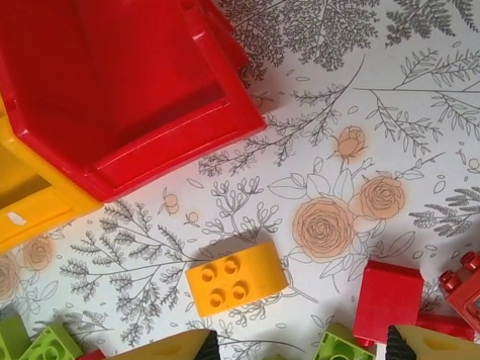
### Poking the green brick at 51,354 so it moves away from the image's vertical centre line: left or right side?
right

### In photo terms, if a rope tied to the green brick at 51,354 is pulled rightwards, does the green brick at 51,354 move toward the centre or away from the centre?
toward the centre

